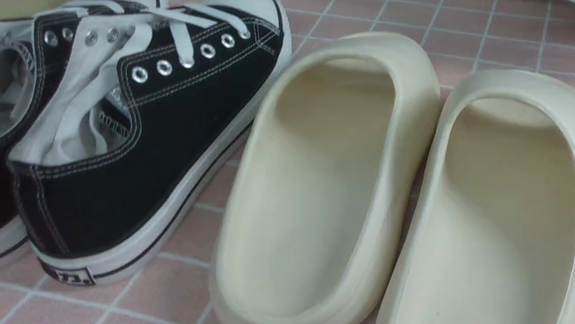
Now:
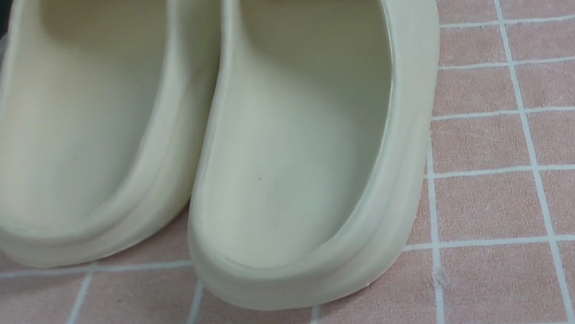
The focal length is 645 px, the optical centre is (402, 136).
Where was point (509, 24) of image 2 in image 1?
out of view
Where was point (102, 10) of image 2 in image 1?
[323, 105]
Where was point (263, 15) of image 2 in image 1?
[461, 147]
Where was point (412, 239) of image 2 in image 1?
out of view
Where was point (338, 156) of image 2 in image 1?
[510, 310]
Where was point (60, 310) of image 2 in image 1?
out of view
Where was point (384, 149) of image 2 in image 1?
out of view
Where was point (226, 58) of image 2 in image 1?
[430, 194]
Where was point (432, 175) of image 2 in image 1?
out of view
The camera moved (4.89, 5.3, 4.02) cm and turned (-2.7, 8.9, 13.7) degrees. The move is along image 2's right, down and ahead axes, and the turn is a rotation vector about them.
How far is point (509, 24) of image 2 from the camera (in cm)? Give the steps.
Same point in image 1: out of view, so can't triangulate
Depth by eye ~ 38.1 cm
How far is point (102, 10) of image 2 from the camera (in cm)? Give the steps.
Same point in image 1: (323, 105)
Lens distortion: small
With the camera's turn undone = (323, 105) rotated by (2.7, -8.9, -13.7) degrees = (210, 106)
Shift in x = 210 - 102 = 108 px
Pixels from centre = 210 - 402 = -192 px
Depth = (focal length * move right - pixels from centre * move ahead) / shift = (645 * 4.89 - (-192) * 4.02) / 108 = (3154.05 - (-771.84)) / 108 = 3925.89 / 108 = 36.4 cm
